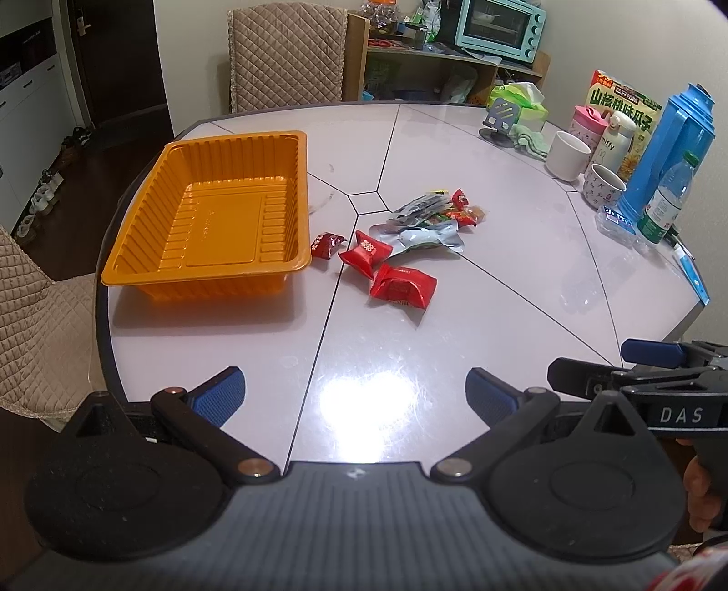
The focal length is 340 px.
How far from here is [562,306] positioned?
38.3 centimetres

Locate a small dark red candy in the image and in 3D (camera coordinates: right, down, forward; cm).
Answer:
(326,245), at (-3.2, -4.9, 38.6)

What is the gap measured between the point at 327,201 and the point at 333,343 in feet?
0.722

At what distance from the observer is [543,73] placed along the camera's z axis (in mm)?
1158

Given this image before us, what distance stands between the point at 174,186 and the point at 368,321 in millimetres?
335

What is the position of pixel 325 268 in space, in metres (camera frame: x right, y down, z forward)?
(-0.034, -0.022, 0.387)

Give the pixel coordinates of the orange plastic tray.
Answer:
[137, 267]

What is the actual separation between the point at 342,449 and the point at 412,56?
1681 millimetres

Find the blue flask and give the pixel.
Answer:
(669, 154)

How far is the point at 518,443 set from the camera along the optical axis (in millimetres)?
65

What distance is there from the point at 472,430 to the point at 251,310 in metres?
0.251

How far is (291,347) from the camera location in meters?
0.322

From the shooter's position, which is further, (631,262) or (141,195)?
(631,262)

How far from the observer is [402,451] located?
0.269 m

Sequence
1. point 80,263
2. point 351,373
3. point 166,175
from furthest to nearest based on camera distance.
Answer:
point 80,263 → point 166,175 → point 351,373

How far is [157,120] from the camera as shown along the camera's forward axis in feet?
7.063

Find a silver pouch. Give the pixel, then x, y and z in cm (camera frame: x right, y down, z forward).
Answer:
[421,236], at (8.0, -6.2, 39.7)

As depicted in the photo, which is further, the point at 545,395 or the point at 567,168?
the point at 567,168

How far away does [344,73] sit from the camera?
1121 mm

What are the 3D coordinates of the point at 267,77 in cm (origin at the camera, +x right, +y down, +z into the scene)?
(-32.3, -77.8, 104.8)

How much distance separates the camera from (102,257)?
0.366m

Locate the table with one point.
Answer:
[523,290]

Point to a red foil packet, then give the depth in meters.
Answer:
[403, 287], 0.345 meters
